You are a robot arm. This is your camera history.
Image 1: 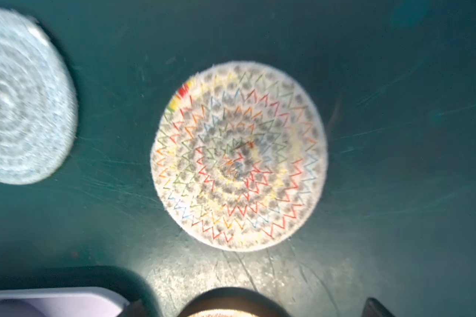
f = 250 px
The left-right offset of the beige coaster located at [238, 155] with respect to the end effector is 3 millimeters to the left.
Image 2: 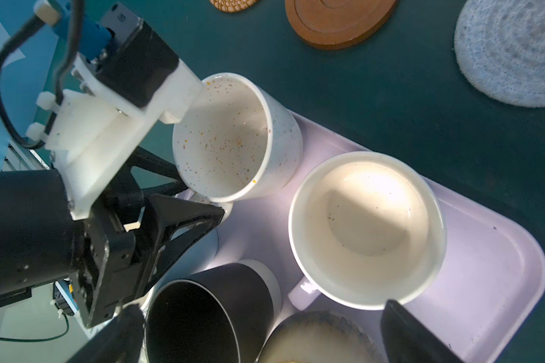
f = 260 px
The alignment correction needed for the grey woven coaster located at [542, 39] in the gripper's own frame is 209 millimeters to the right and 84 millimeters up.
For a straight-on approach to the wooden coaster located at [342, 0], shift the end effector 88 millimeters to the right and 114 millimeters up.
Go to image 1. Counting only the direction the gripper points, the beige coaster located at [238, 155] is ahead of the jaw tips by 79 millimeters.
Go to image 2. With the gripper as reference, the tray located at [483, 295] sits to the right.
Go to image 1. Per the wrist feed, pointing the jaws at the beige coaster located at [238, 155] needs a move up.
